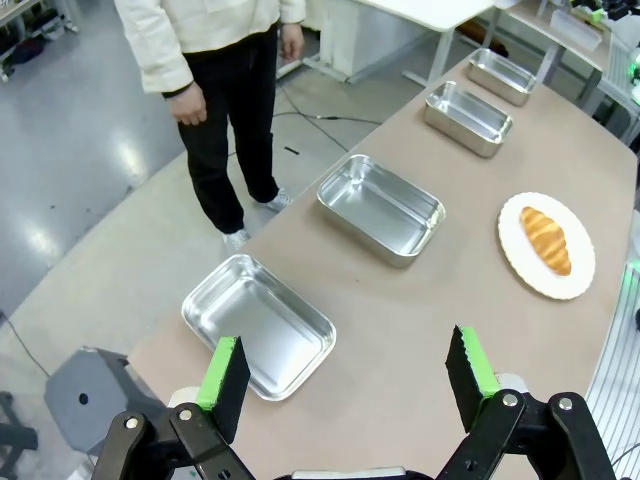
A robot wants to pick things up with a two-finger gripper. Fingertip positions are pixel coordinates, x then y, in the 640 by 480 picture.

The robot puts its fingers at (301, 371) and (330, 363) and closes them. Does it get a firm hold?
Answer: No

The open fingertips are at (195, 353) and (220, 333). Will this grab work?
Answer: Yes

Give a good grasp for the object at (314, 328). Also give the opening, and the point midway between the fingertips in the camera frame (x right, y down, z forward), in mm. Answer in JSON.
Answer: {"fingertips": [[277, 310], [282, 270]], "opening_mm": 60, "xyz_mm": [-55, 62, 494]}

